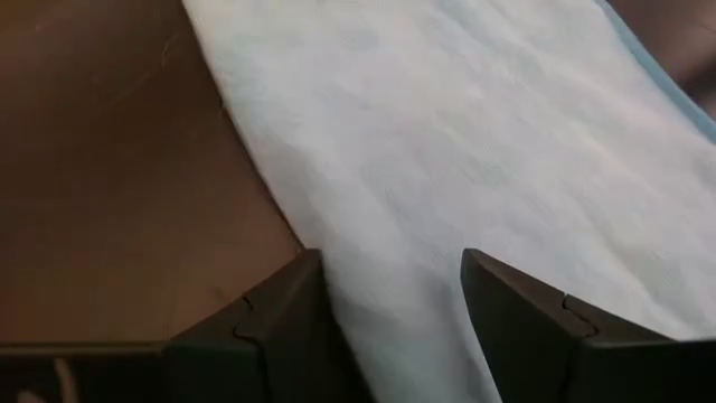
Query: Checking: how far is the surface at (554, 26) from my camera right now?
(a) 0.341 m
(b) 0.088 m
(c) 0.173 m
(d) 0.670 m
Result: (c) 0.173 m
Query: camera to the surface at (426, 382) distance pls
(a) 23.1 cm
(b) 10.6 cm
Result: (b) 10.6 cm
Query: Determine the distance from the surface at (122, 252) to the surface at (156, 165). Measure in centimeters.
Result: 2.8 cm
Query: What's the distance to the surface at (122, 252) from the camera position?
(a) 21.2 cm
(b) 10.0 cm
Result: (b) 10.0 cm
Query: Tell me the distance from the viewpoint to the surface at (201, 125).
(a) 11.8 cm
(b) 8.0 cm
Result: (a) 11.8 cm
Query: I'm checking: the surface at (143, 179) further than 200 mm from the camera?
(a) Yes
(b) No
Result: (b) No
